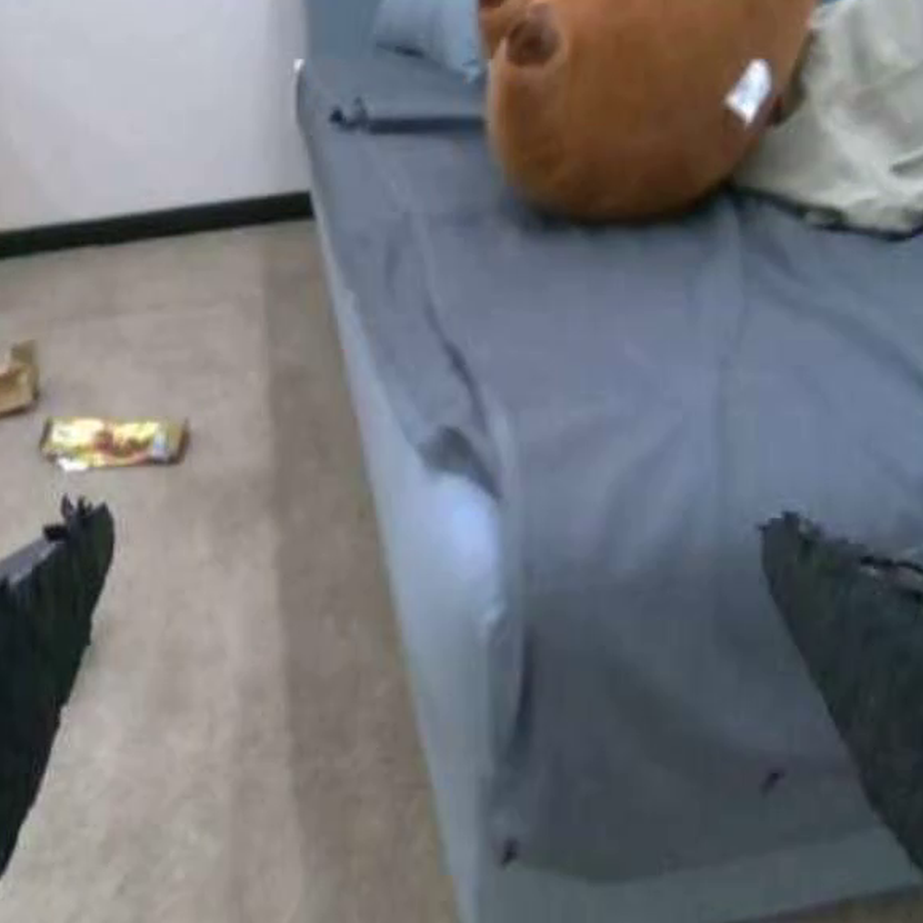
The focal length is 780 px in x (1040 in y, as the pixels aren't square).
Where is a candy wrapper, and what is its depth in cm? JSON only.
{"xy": [82, 445], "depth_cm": 109.0}
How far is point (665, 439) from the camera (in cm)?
41.9
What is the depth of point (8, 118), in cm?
160.3
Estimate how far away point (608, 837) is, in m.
0.419
